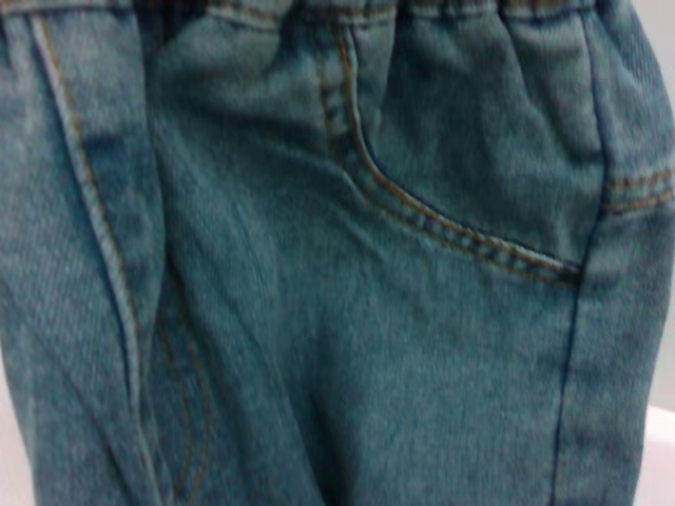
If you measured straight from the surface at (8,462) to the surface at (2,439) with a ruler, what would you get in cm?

1.8 centimetres

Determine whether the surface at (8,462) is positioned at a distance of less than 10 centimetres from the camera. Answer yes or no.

No

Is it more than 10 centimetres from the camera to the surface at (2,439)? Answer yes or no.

Yes

